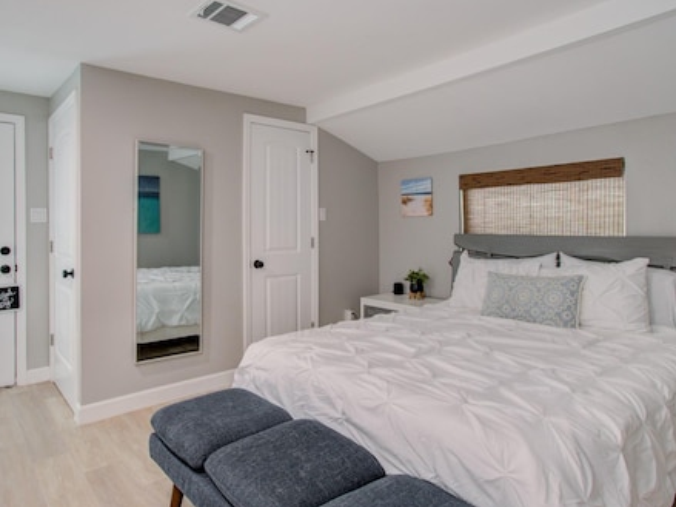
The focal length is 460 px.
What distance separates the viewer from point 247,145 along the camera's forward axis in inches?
145

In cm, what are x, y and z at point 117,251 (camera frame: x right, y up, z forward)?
(-154, 1, 304)

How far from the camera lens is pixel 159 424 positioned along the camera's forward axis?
6.32ft

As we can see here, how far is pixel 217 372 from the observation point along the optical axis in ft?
11.9

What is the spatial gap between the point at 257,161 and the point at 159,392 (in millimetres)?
1962

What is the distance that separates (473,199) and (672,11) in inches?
79.4

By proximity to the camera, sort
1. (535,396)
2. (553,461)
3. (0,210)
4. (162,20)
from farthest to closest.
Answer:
1. (0,210)
2. (162,20)
3. (535,396)
4. (553,461)

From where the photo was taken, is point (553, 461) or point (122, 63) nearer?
point (553, 461)

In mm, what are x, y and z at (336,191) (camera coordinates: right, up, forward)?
(-32, 590, 4362)

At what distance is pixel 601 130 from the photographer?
3378mm

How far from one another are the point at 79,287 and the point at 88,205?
548 mm

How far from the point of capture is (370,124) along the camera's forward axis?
399 centimetres

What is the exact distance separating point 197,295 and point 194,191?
0.79 meters

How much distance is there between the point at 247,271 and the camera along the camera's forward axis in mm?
3712

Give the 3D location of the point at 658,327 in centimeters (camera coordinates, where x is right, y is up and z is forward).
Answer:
(182, -42, 291)

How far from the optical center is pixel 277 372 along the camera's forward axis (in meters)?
2.23

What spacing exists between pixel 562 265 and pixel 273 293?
2166 mm

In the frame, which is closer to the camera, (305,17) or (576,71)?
(305,17)

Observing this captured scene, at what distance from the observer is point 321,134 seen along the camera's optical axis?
421 centimetres

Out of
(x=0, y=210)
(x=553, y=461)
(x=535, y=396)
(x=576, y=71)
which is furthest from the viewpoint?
(x=0, y=210)

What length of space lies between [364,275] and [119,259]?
2.40m

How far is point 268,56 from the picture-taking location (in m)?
2.85

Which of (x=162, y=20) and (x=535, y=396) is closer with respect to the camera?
(x=535, y=396)
